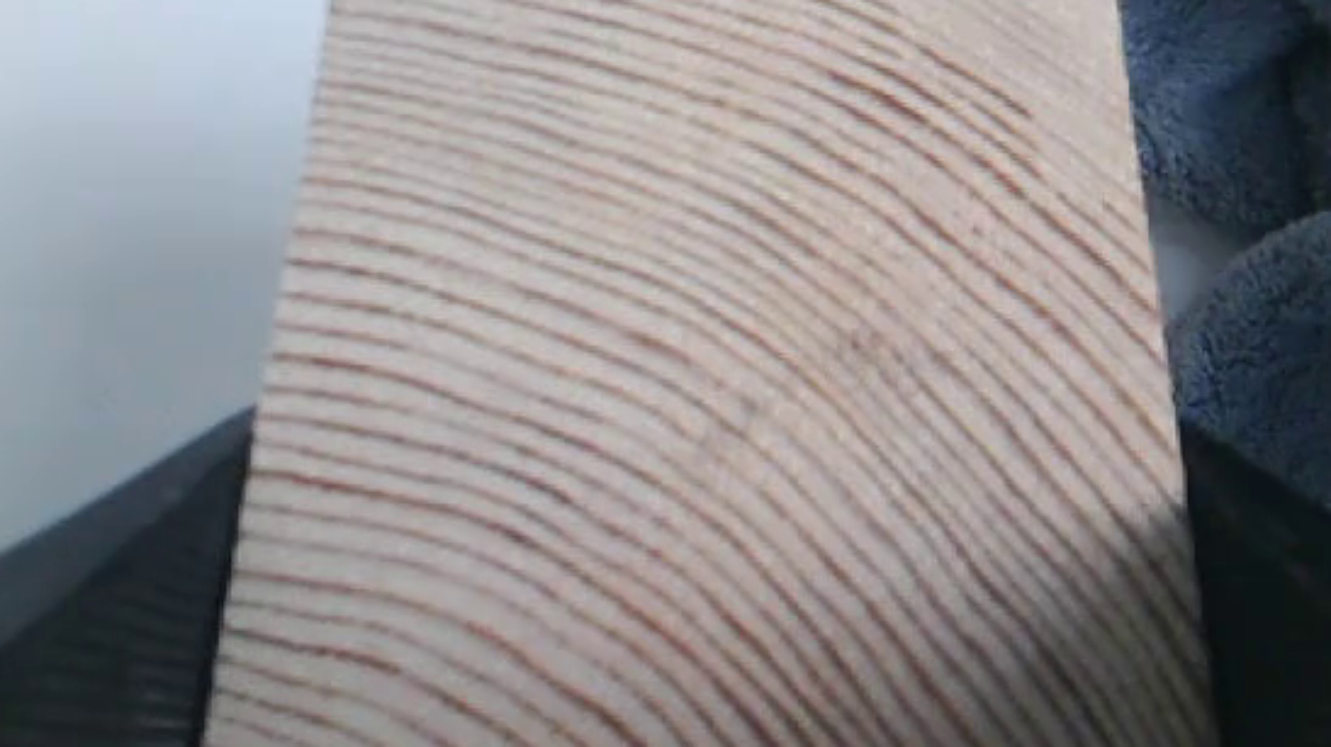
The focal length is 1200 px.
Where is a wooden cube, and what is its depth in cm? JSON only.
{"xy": [701, 371], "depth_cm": 9.1}
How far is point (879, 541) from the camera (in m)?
0.087
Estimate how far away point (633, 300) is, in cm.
9.3
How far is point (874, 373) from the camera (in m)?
0.092
